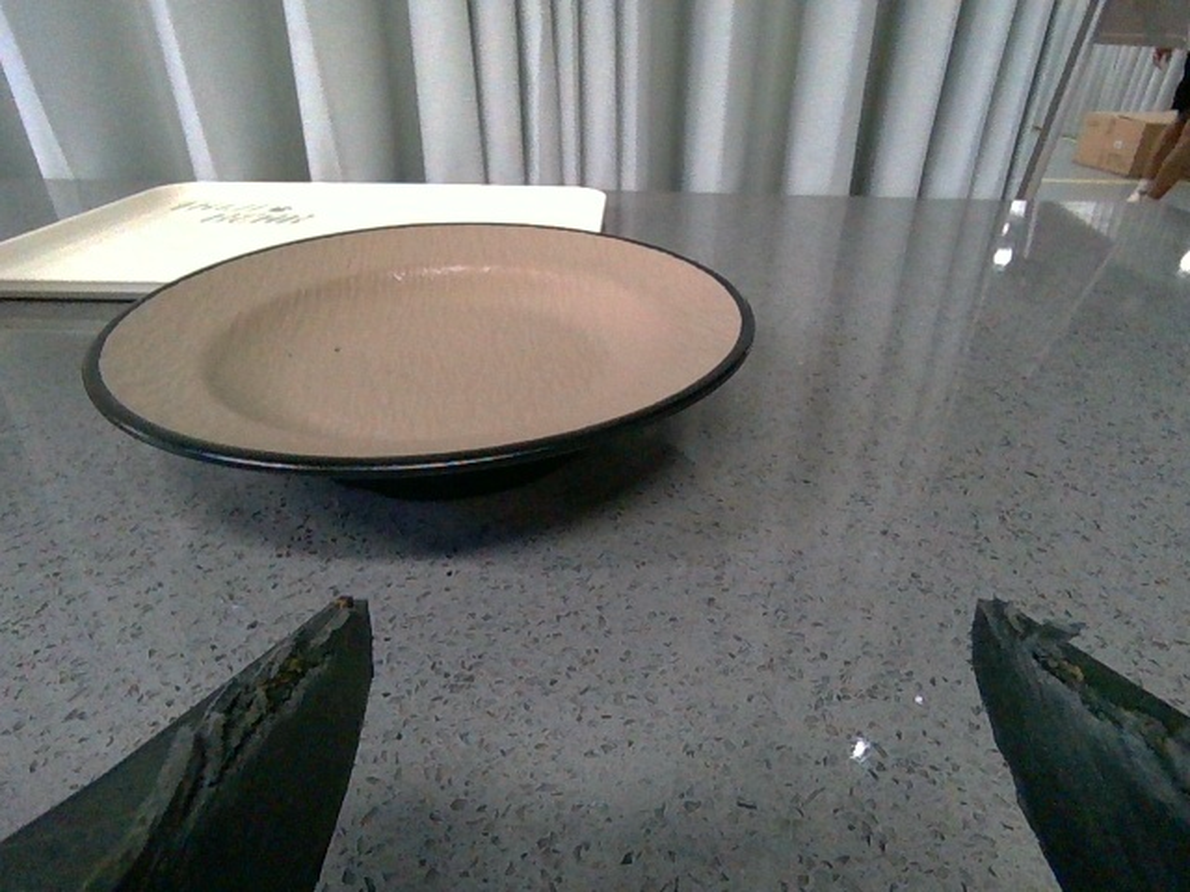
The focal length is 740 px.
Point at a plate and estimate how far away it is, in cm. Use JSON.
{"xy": [395, 352], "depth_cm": 30.7}
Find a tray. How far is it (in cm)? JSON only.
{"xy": [114, 251], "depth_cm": 49.9}
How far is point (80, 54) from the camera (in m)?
0.685
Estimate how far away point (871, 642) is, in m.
0.192
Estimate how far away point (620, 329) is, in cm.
30.4
